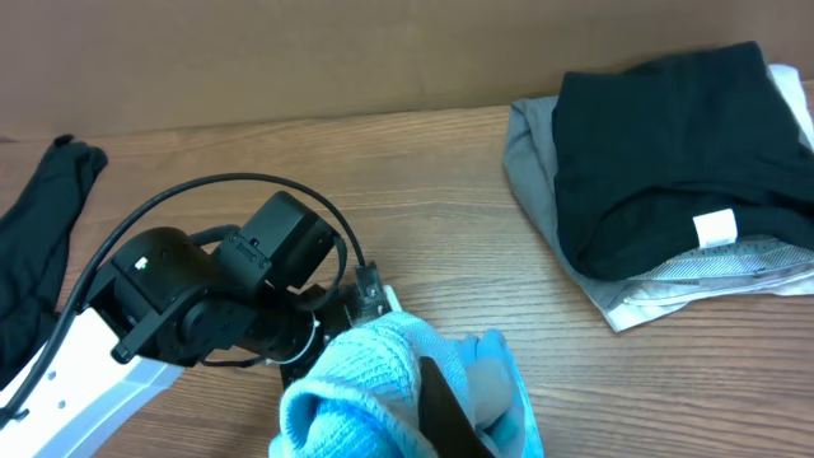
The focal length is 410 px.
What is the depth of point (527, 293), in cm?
48.8
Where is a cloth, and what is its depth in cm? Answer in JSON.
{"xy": [38, 222], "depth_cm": 68.0}
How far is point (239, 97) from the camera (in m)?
0.625
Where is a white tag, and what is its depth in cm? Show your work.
Pixel: (716, 227)
Edge pixels: (712, 212), (720, 244)
Span in the image = √((720 - 712)² + (244 - 212)²) = 33 px
Actual span ≈ 2.7 cm
Depth = focal length × actual span / span in the image = 410 × 2.7 / 33 = 33.5 cm
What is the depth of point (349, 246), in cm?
56.8
